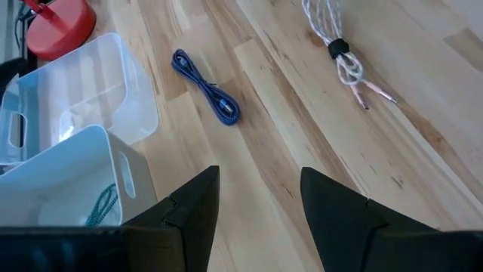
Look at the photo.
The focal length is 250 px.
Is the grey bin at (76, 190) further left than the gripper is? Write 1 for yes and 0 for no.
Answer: 1
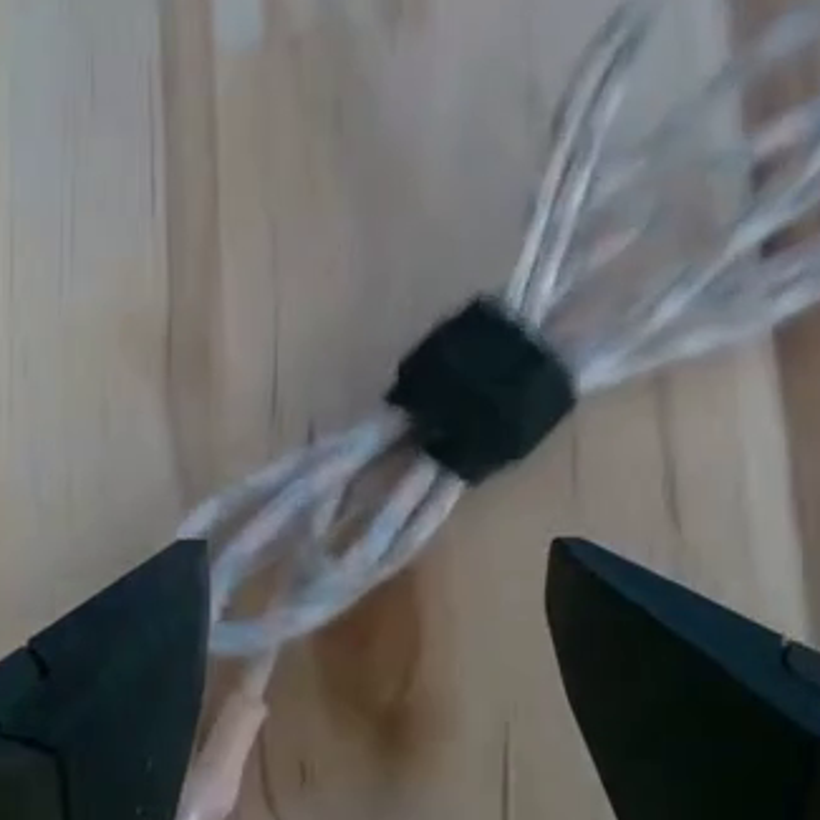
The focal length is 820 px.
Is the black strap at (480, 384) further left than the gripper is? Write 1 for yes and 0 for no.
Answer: 0
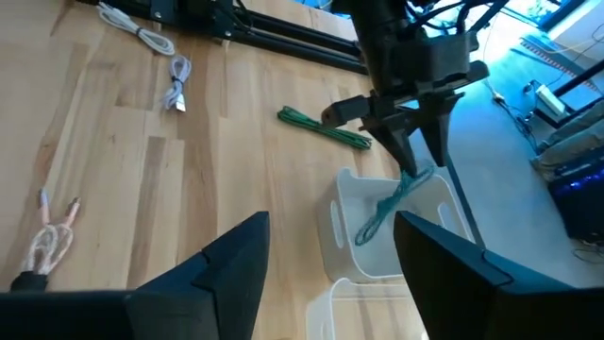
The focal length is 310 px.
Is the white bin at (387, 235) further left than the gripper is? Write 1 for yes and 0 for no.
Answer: 0
